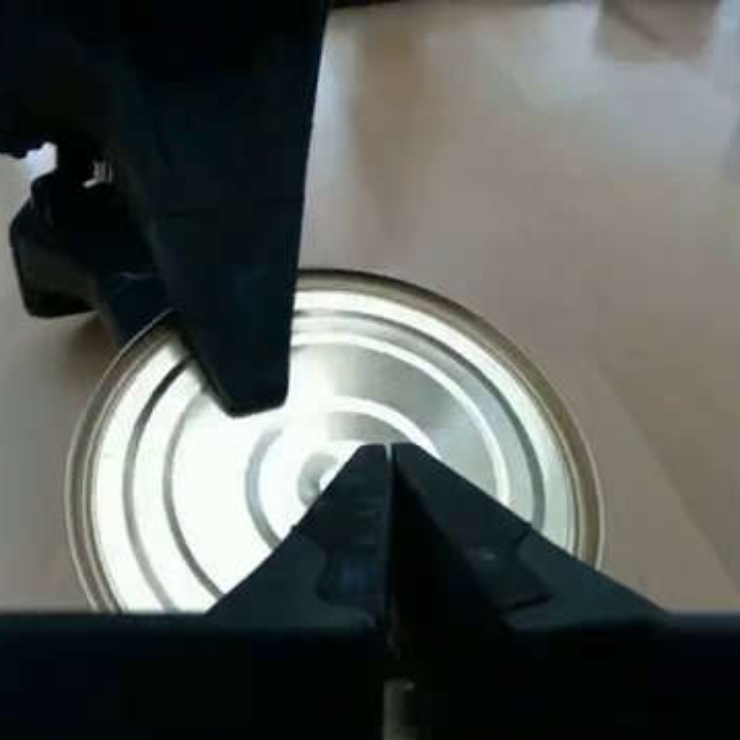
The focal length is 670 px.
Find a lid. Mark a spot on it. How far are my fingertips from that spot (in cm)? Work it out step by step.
Where the fingertips would meet: at (379, 483), depth ≈ 10.9 cm
Lid: at (196, 481), depth ≈ 12.3 cm
Forward = object depth - fingertip depth = 12.3 - 10.9 = 1.4 cm
Right of the fingertips ≈ -3.2 cm
Down from the fingertips ≈ 0.2 cm
Distance = sqrt(forward^2 + right^2 + down^2) = sqrt(1.4^2 + (-3.2)^2 + 0.2^2) = 3.5 cm
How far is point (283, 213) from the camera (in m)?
0.128
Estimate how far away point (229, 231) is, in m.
0.124
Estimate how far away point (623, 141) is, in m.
0.306
